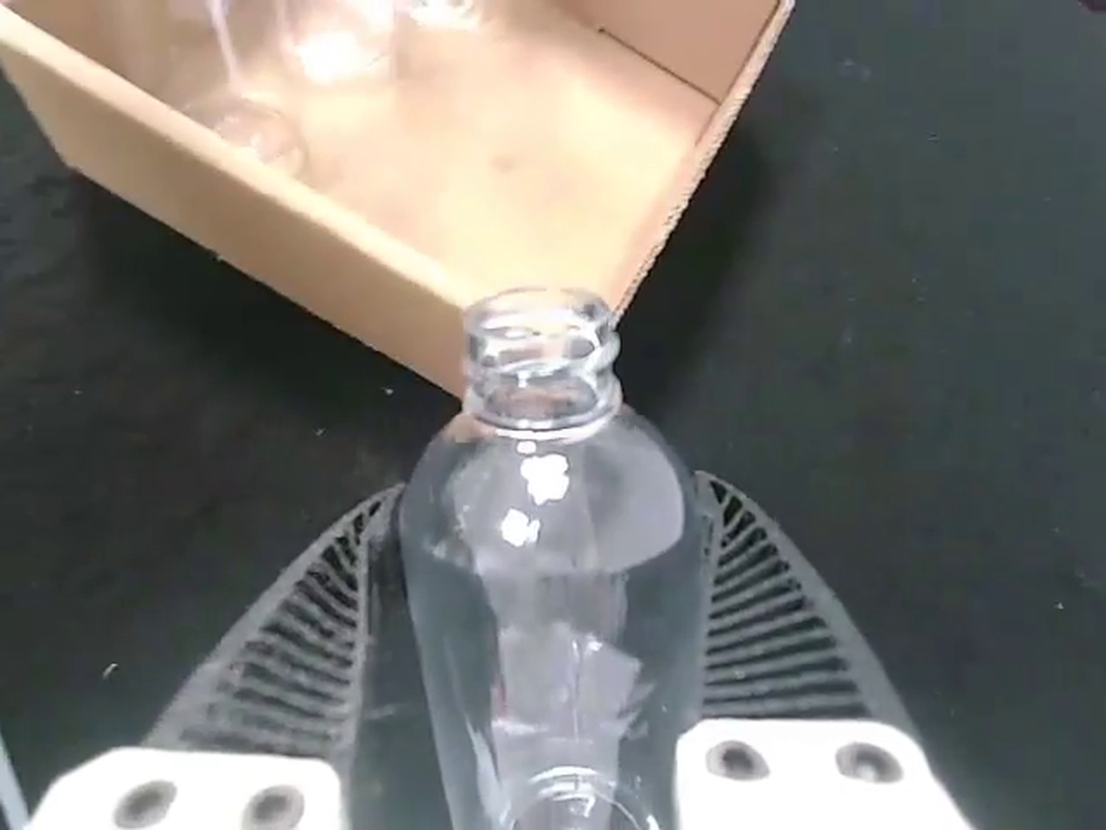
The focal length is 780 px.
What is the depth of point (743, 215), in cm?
25.9
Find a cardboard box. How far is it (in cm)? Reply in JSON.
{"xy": [550, 172], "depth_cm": 25.2}
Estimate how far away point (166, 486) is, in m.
0.20
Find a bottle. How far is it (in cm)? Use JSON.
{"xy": [550, 519], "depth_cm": 10.4}
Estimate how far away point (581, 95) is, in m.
0.27
